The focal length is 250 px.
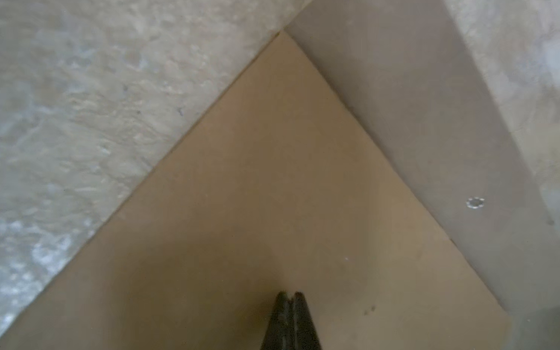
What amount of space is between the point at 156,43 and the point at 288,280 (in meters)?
0.094

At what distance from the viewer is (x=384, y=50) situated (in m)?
0.094

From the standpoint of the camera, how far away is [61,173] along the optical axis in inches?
3.06

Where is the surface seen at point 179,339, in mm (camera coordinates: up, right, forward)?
(-52, -34, 90)

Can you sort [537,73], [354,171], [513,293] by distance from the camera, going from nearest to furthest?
[354,171] < [513,293] < [537,73]

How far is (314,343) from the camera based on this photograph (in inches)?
2.81

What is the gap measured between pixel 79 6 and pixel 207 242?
78 millimetres

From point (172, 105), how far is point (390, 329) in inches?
5.48

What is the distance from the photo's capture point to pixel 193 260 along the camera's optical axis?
0.090 metres

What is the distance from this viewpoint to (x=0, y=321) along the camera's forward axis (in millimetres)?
74

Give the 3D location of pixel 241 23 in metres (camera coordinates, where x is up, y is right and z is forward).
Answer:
(0.053, -0.014, 0.093)

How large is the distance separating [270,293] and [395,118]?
0.087m

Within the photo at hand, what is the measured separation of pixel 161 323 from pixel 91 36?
8.7 cm

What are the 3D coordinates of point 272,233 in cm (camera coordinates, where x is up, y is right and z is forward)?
(-2.1, -0.3, 10.1)

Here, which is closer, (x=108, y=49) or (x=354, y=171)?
(x=108, y=49)

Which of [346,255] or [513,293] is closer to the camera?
[346,255]

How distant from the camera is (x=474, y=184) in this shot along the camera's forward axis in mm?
119

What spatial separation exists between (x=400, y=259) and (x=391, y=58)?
0.091 meters

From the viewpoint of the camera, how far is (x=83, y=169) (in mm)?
80

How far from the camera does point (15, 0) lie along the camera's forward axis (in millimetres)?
71

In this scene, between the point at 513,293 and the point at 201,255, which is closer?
the point at 201,255

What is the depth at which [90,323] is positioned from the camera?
80mm

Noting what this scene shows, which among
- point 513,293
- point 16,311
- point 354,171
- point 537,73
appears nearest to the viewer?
point 16,311
